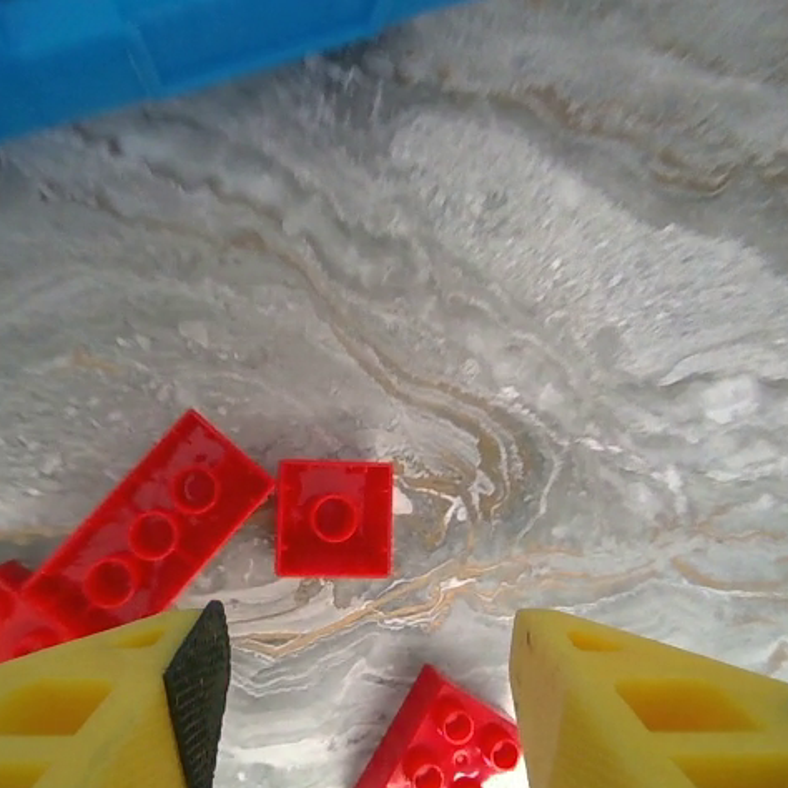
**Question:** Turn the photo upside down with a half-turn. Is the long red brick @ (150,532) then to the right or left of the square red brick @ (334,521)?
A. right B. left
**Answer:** A

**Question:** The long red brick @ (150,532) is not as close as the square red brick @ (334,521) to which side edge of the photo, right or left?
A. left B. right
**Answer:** B

